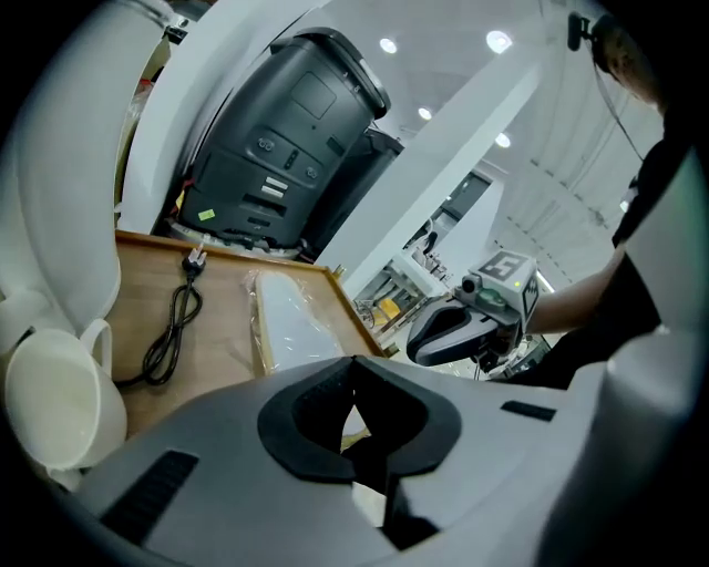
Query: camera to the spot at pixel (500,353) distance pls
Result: 0.167 meters
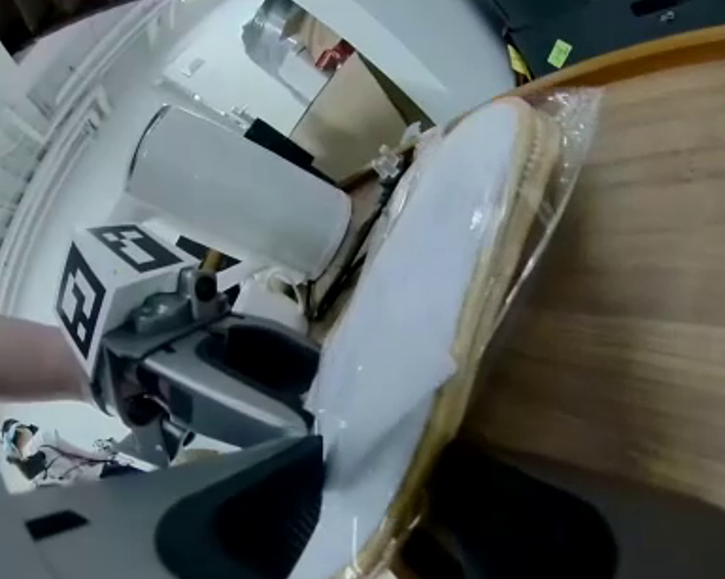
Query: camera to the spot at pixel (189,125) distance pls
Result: 0.271 meters
